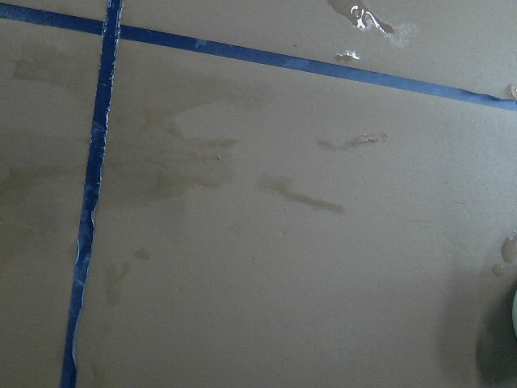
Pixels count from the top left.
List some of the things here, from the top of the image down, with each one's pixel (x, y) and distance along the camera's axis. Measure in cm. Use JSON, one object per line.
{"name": "blue tape", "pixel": [17, 13], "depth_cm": 25.0}
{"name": "blue tape", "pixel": [111, 27], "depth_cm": 26.3}
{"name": "blue tape", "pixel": [133, 33], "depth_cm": 26.6}

